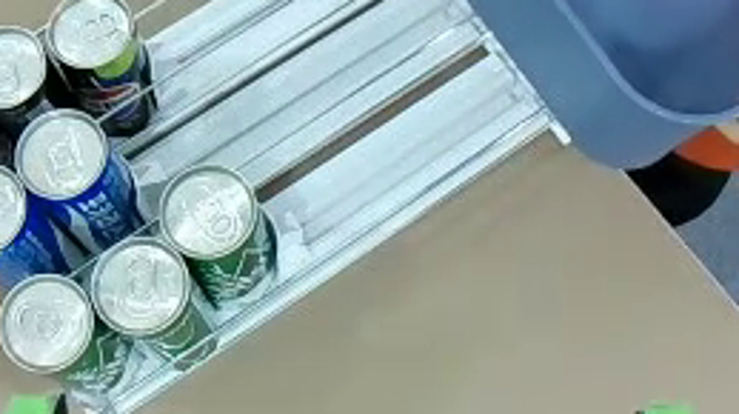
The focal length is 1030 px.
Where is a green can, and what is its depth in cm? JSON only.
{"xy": [146, 301], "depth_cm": 51.5}
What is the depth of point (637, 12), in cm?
51.2
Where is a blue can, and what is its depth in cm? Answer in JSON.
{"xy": [69, 169], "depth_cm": 54.0}
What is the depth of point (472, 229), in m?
0.669
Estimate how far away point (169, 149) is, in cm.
68.8
